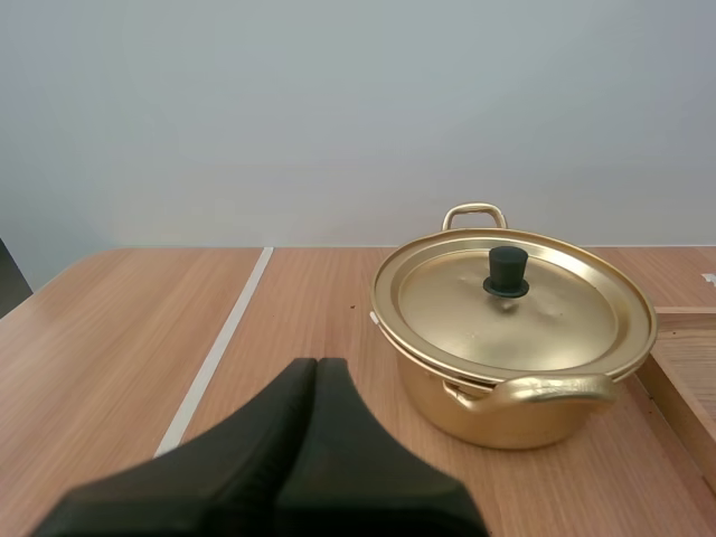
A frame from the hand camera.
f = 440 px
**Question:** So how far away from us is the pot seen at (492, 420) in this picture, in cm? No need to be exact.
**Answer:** roughly 24 cm

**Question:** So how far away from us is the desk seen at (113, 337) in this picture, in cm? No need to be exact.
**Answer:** roughly 37 cm

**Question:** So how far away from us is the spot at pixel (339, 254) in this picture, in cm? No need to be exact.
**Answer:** roughly 48 cm

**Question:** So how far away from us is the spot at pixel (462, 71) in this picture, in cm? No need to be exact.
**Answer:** roughly 39 cm

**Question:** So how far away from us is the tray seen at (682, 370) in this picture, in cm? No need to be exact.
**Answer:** roughly 30 cm

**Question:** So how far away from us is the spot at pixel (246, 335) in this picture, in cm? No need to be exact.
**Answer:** roughly 37 cm

